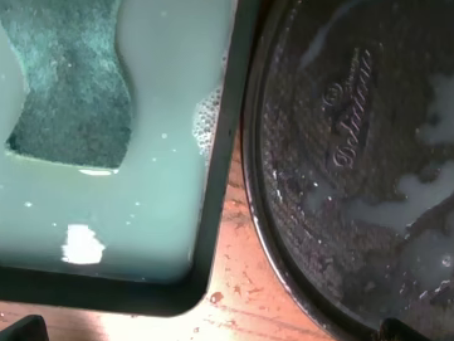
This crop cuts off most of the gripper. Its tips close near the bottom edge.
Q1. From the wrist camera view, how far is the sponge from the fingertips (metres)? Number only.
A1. 0.196

